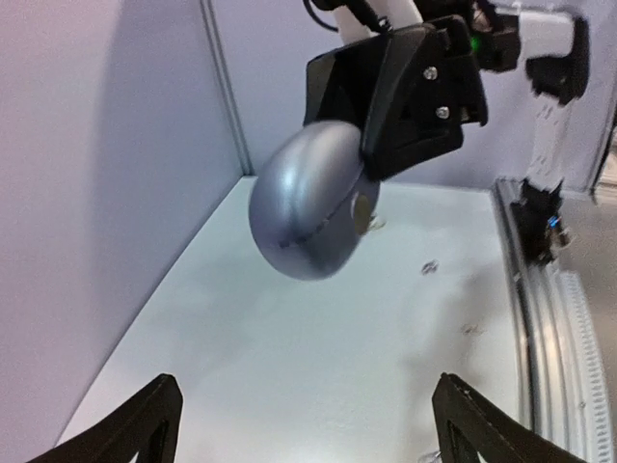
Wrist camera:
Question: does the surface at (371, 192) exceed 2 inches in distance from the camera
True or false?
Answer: true

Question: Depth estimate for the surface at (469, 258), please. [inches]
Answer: 23.4

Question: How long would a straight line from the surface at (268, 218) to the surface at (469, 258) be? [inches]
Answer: 23.7

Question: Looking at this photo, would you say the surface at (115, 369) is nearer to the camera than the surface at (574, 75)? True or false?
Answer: false

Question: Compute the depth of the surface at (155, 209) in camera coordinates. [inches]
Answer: 25.6

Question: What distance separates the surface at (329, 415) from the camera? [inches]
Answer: 16.2

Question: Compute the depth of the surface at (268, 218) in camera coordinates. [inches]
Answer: 3.9

